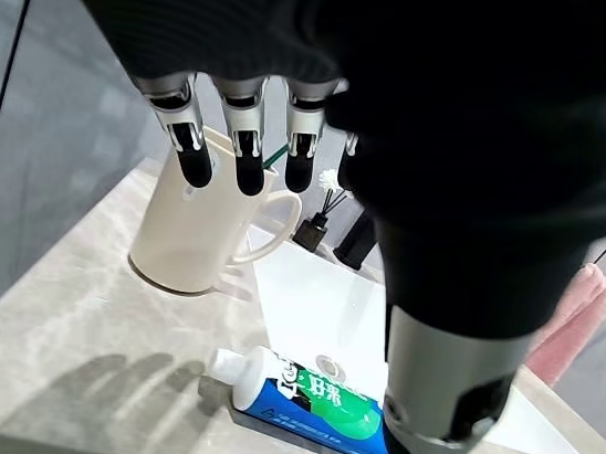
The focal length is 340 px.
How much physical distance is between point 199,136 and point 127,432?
13.4 cm

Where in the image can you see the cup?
(206, 232)

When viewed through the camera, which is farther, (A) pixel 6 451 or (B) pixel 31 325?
(B) pixel 31 325

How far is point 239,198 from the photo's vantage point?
0.255 m

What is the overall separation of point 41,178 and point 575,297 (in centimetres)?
108.7

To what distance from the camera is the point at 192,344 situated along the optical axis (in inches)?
8.52

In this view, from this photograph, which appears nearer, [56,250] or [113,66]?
[56,250]

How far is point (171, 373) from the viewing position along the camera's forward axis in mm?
185

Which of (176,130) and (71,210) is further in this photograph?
(71,210)

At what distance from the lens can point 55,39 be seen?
0.490 m

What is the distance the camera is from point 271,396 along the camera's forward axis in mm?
183

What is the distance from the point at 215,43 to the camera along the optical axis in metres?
0.075

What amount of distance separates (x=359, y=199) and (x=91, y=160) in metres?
0.599

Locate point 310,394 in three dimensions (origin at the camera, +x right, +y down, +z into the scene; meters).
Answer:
(0.004, 0.099, 0.193)

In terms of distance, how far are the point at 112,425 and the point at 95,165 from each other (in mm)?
511

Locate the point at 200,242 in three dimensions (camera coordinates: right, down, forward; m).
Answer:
(-0.076, 0.012, 0.255)

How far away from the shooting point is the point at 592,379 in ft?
3.373

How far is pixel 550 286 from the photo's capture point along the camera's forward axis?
0.060 meters
